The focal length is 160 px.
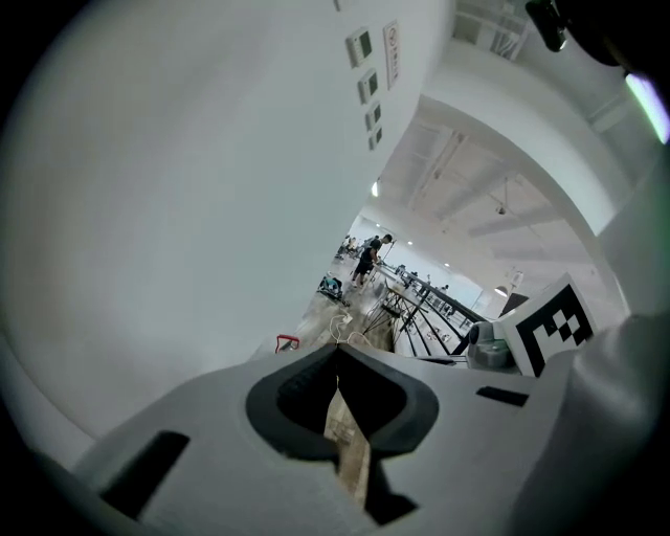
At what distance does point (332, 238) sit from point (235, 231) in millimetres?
568

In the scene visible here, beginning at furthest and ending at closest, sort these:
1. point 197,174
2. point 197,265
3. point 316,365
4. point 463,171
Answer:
point 463,171
point 197,265
point 197,174
point 316,365

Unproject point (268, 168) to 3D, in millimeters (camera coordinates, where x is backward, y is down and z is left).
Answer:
(-259, -189, 122)

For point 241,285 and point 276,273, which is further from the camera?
point 276,273

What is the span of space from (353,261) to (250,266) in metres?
4.50

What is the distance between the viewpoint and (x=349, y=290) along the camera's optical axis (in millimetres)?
3401

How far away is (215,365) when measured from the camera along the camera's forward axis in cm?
42.0

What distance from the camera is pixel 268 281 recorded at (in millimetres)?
485

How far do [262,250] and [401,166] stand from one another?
4092 mm

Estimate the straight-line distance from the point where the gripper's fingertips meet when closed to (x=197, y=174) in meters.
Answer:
0.27

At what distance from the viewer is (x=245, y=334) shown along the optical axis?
0.52 metres

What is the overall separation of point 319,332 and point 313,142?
5.910 ft

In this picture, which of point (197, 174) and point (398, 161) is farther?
point (398, 161)

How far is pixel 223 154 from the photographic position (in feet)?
0.57

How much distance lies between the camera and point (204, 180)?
0.17 m

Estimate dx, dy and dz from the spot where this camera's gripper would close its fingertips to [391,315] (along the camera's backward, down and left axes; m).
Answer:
(-2.009, 0.628, -0.808)

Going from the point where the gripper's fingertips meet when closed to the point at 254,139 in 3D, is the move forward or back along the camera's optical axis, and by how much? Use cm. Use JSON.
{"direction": "forward", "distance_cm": 8.9}

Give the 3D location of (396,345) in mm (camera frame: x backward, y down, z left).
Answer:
(-2025, 1113, -890)

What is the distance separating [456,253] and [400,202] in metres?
2.28

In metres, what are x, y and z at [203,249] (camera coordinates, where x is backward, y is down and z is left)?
(-0.232, -0.032, 0.227)

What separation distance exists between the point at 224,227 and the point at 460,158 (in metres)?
3.63

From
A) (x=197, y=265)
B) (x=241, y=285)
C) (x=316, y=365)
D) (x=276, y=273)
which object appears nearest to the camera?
(x=316, y=365)

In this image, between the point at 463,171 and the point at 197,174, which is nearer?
the point at 197,174

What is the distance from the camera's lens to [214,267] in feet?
0.89

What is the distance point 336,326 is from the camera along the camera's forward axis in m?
2.01

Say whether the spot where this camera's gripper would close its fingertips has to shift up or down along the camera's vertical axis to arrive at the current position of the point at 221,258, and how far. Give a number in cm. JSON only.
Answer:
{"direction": "up", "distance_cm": 7.3}

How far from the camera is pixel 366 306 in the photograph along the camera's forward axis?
119.80 inches
